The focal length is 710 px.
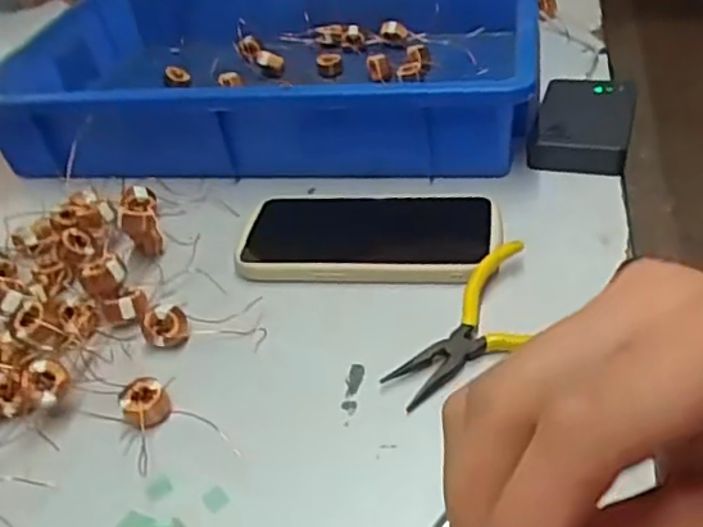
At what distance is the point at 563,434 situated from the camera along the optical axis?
129 millimetres

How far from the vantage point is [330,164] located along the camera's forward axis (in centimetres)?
52.9

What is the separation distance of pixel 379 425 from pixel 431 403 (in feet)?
0.093

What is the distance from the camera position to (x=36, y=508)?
0.336m

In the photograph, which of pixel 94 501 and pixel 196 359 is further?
pixel 196 359

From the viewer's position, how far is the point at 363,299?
16.89 inches

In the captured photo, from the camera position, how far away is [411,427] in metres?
0.349

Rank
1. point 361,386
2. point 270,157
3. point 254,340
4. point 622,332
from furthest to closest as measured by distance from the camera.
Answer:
point 270,157, point 254,340, point 361,386, point 622,332

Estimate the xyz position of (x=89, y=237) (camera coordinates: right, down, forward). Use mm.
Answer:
(-168, -16, 463)

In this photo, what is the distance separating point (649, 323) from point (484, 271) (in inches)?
10.59

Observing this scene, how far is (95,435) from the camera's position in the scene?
14.51 inches

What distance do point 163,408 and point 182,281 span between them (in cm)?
9.4

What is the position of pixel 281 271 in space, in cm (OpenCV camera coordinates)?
(-4.3, 0.5, 44.4)

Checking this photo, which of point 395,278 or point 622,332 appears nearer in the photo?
point 622,332

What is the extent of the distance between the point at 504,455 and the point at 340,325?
10.69 inches

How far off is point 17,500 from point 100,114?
275mm

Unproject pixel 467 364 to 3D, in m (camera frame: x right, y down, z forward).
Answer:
(0.061, 0.053, 0.372)

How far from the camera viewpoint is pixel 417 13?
68.2cm

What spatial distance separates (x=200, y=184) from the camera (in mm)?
540

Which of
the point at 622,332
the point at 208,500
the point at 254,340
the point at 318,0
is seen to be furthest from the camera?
the point at 318,0

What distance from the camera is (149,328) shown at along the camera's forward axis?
40.4 cm

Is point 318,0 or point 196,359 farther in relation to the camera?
point 318,0

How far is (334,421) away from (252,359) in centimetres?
6.9
